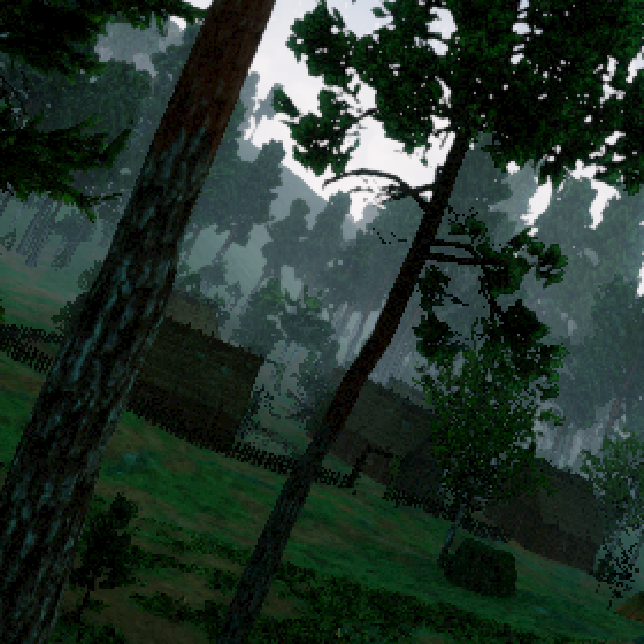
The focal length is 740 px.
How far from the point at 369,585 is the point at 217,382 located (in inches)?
1215

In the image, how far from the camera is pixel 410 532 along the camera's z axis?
57912mm

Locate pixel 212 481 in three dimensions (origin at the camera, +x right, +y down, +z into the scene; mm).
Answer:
(-6769, 9449, 49630)

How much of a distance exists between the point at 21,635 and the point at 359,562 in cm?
3666

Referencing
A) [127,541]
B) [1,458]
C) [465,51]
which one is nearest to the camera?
[465,51]

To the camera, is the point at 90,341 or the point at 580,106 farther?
the point at 580,106

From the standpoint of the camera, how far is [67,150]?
58.3 ft

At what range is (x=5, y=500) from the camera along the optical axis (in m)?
8.50

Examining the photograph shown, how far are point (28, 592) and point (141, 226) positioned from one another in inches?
157

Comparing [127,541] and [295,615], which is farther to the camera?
[295,615]

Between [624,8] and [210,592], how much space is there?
85.5ft

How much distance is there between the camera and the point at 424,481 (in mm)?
73900

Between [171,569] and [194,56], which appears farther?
[171,569]

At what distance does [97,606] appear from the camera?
26.0 metres

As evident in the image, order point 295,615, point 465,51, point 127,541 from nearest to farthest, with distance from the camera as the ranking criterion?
point 465,51 → point 127,541 → point 295,615

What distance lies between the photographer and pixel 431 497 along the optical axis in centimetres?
7332

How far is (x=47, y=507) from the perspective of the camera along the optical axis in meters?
8.48

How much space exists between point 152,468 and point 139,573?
15694 millimetres

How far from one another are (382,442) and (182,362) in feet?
74.3

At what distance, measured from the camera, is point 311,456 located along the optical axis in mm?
20299

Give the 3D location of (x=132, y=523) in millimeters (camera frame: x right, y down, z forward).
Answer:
(-8450, 8560, 35940)

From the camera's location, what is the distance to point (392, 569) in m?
44.2

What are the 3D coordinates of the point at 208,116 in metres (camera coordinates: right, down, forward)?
(-1.42, -2.62, 8.97)
